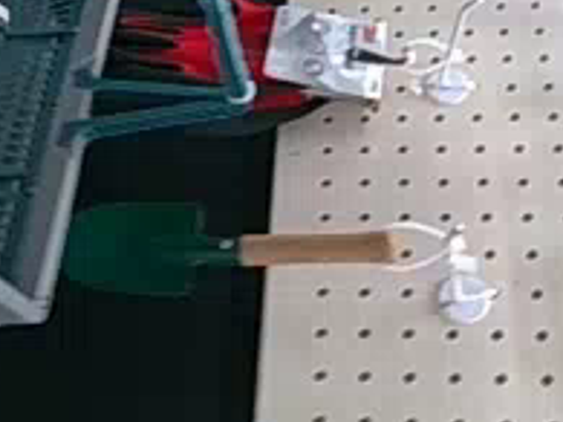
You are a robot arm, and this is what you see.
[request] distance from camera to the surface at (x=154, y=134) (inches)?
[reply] 22.7 inches
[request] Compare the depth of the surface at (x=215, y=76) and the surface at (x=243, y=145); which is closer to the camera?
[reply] The surface at (x=215, y=76)
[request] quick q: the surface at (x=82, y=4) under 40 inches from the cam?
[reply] Yes
